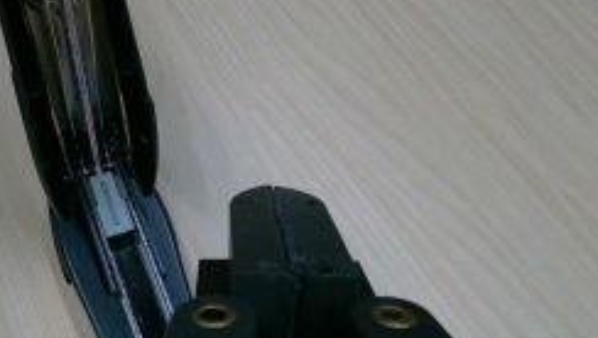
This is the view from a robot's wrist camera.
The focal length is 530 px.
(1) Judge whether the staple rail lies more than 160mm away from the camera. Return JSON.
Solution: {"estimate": true}
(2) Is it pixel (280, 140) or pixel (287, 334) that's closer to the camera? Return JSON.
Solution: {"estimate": "pixel (287, 334)"}
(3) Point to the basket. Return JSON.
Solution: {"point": null}
